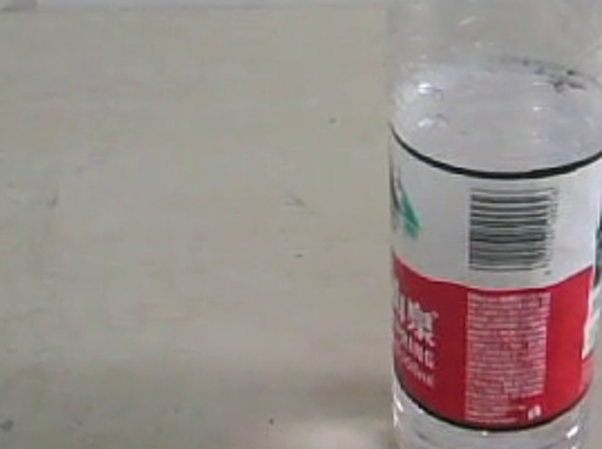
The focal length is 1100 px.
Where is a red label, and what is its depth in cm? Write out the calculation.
Pixel: (486, 358)
Endpoints: (394, 342), (585, 342)
Span in the image = 585 − 394 = 191 px
Real span ≈ 5.9 cm
Depth = focal length × real span ÷ span in the image = 1100 × 5.9 ÷ 191 = 34.0 cm
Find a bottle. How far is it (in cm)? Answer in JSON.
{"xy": [506, 3], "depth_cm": 27.7}
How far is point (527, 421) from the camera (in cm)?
34.1
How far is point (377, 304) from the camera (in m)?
0.433
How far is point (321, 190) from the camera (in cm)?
50.6
